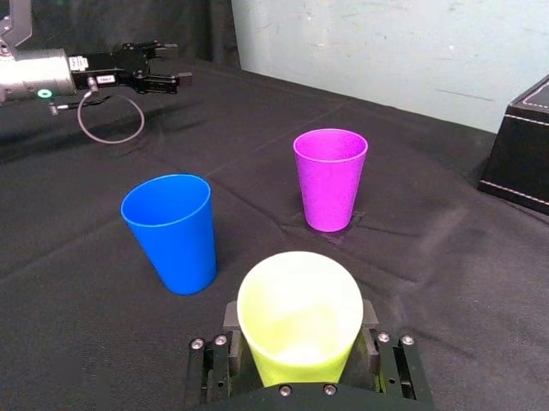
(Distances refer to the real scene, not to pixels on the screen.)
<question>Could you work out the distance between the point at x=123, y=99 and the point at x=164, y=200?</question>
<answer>501 mm</answer>
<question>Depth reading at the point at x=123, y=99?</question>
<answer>670 mm</answer>
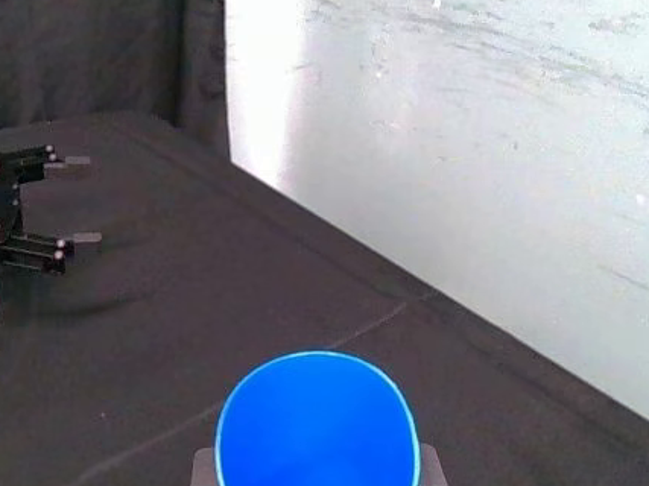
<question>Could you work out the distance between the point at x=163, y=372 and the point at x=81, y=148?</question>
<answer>441 mm</answer>
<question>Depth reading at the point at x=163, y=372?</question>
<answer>417 mm</answer>
